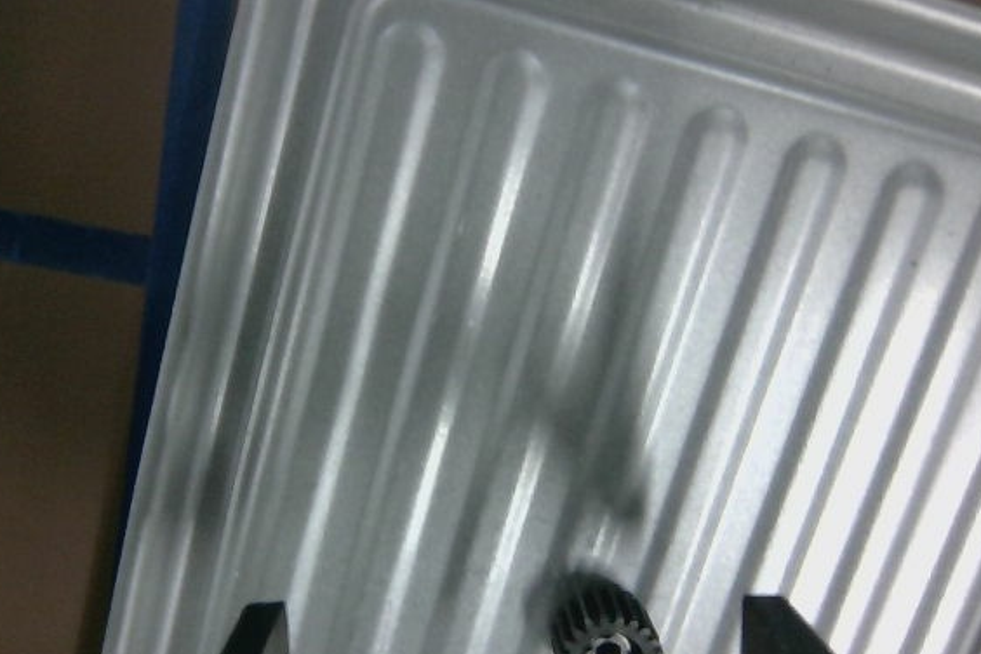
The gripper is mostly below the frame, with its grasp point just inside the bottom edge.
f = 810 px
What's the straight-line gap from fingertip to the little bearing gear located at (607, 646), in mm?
22
